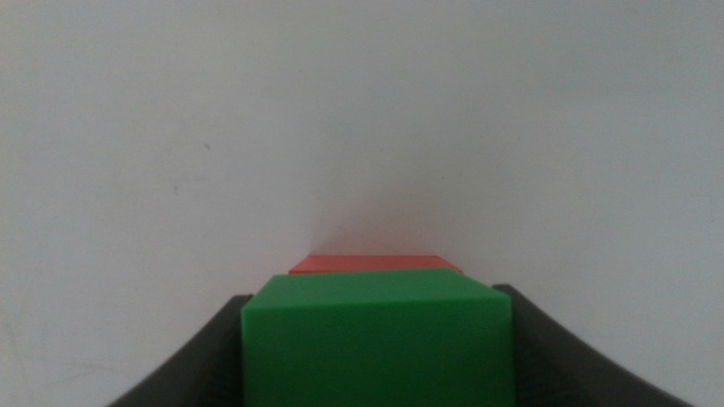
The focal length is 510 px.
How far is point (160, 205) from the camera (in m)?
0.193
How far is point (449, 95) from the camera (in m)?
0.192
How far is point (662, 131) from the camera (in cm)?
19.1
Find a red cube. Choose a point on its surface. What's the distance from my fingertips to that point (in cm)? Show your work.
Where the fingertips would meet: at (383, 329), depth ≈ 11.9 cm
Red cube: at (373, 262), depth ≈ 18.5 cm
Forward = object depth − fingertip depth = 18.5 − 11.9 = 6.6 cm
Right of the fingertips ≈ -0.1 cm
Down from the fingertips ≈ -0.8 cm
Distance = √(forward² + right² + down²) = √(6.6² + (-0.1)² + (-0.8)²) = 6.6 cm
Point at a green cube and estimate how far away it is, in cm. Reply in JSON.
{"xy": [379, 340], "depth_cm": 10.3}
